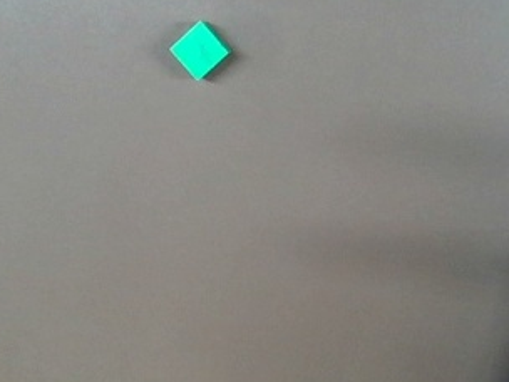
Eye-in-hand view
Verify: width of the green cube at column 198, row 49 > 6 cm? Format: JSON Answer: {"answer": false}
